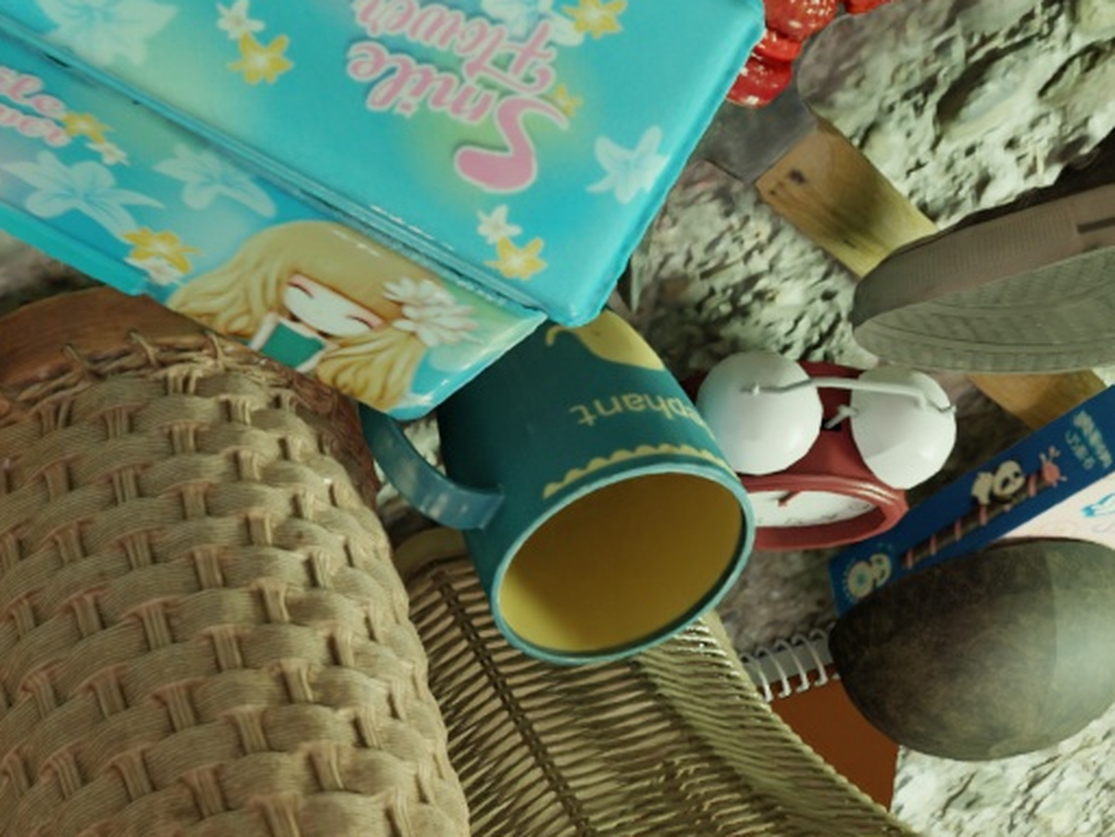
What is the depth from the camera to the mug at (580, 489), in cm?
61.4
